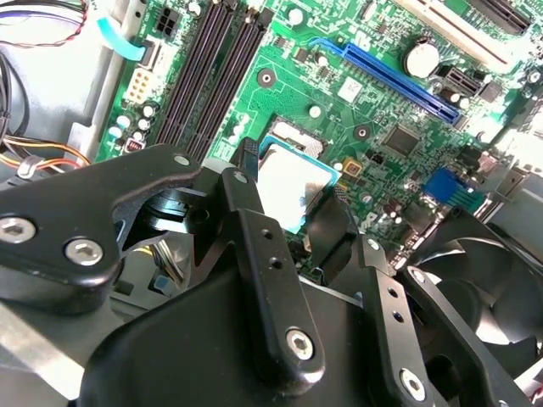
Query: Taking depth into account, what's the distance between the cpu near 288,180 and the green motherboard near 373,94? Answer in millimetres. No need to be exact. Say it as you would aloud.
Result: one hundred twelve millimetres
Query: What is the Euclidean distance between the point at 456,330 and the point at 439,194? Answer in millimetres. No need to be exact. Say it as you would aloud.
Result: one hundred fifty-nine millimetres
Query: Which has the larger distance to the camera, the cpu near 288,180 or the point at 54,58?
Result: the point at 54,58
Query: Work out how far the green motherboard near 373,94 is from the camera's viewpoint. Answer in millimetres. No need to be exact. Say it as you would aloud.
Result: two hundred nineteen millimetres
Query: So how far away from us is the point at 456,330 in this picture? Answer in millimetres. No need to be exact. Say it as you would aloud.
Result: ninety-seven millimetres
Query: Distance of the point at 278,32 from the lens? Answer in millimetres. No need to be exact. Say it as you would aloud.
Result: two hundred millimetres
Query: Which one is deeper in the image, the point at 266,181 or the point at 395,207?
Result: the point at 395,207
